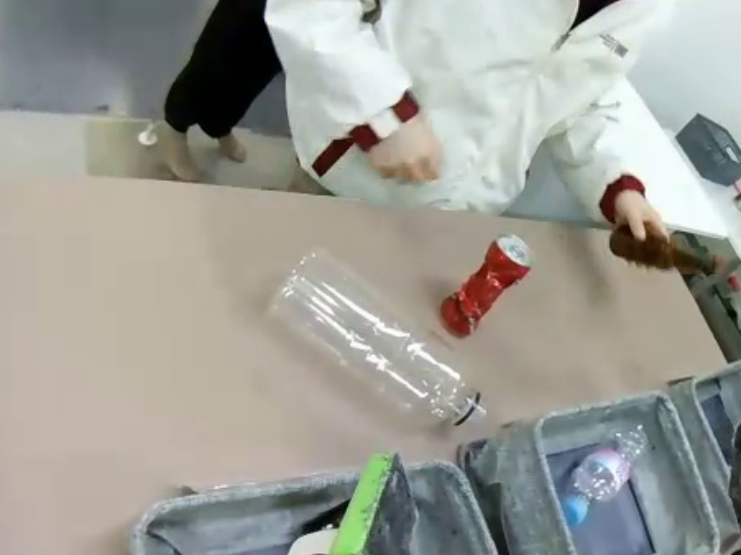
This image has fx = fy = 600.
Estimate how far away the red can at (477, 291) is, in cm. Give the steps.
Real size ≈ 13.0 cm
Endpoints: (446, 325), (523, 243)
Apparent size = √((523 − 446)² + (325 − 243)²) = 112 px
Depth = focal length × real size ÷ apparent size = 600 × 13.0 ÷ 112 = 69.6 cm
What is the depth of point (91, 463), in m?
0.385
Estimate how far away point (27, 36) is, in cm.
150.5
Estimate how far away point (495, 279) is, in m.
0.647
